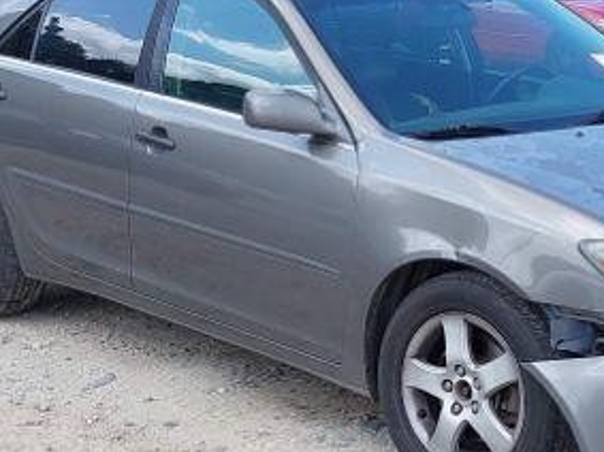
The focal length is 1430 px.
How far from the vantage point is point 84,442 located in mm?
4731

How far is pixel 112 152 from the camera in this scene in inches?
203

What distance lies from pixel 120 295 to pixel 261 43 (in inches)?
44.3

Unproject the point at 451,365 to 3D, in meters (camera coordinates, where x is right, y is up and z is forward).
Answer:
(0.42, -0.40, 4.05)

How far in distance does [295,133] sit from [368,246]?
17.4 inches

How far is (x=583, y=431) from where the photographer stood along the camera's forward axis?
366 cm

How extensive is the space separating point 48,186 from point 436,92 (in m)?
1.68

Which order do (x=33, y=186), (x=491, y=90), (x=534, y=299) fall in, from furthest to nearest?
(x=33, y=186), (x=491, y=90), (x=534, y=299)

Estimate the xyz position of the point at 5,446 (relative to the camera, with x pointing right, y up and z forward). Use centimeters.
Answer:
(-94, -70, 470)

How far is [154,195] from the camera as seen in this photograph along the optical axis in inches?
197

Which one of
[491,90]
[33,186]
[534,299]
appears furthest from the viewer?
[33,186]

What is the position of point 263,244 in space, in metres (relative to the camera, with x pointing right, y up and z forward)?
(-0.12, -0.06, 4.58)

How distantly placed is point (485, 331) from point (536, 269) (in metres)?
0.28

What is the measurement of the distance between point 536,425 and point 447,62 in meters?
1.43

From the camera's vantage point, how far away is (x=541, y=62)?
4.96 meters

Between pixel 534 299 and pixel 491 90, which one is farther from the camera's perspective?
pixel 491 90

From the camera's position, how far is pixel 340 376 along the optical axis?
175 inches

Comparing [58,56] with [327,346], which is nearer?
[327,346]

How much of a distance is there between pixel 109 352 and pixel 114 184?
82 centimetres

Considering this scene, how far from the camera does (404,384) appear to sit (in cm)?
420

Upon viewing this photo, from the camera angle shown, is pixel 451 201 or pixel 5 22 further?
pixel 5 22

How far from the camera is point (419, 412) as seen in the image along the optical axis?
4.21 m

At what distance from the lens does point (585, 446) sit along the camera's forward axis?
12.0ft
